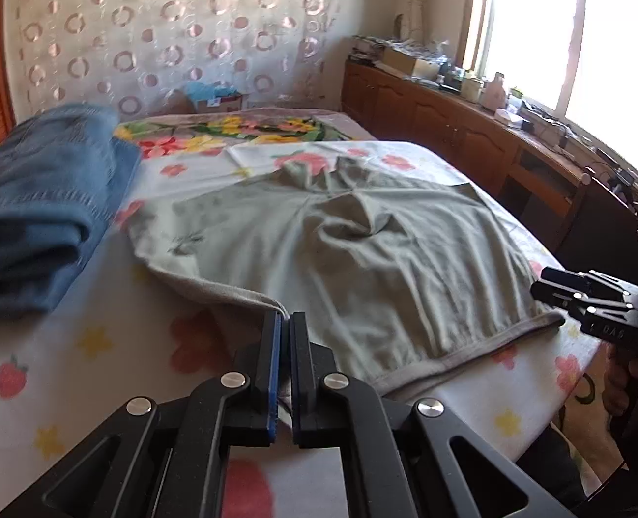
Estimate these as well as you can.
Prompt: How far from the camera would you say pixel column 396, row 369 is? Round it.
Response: 19 centimeters

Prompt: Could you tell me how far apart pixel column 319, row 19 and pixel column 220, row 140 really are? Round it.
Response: 146 centimeters

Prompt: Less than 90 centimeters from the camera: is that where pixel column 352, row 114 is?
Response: no

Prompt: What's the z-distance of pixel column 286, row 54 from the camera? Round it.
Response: 180 centimeters

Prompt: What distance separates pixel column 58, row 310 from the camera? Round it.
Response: 18 centimeters

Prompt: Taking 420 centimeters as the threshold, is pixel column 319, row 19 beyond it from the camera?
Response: no

